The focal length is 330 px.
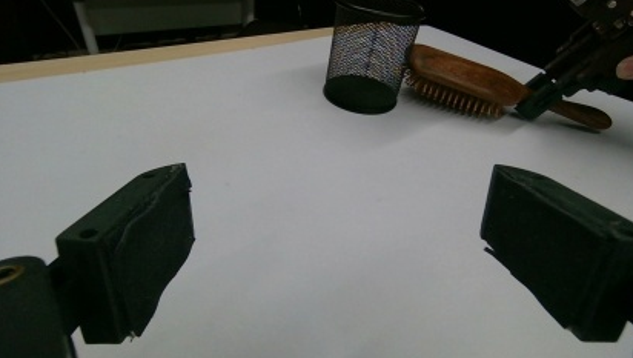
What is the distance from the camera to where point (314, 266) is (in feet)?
0.653

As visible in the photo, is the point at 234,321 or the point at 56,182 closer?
the point at 234,321

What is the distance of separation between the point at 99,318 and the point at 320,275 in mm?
143

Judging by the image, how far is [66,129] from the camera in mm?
268

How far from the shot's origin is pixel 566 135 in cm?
37.3

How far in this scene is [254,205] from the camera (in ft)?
0.759

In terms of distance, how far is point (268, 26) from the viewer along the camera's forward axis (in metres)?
1.170

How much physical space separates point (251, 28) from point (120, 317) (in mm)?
1230

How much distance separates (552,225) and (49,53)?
2.017 m

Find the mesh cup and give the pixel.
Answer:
(367, 54)

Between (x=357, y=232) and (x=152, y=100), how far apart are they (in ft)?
0.773

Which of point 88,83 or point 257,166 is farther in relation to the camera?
point 88,83

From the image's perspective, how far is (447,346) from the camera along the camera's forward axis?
172 mm

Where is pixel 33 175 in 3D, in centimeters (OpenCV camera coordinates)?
(-19.3, -0.2, 22.5)

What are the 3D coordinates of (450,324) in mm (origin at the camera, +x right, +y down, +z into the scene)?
(74, 80, 182)

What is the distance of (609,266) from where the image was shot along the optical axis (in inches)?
2.51

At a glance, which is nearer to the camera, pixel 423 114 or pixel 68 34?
pixel 423 114

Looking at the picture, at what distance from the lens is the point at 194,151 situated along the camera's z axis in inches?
10.54

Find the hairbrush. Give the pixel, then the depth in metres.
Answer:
(470, 80), 0.354 metres
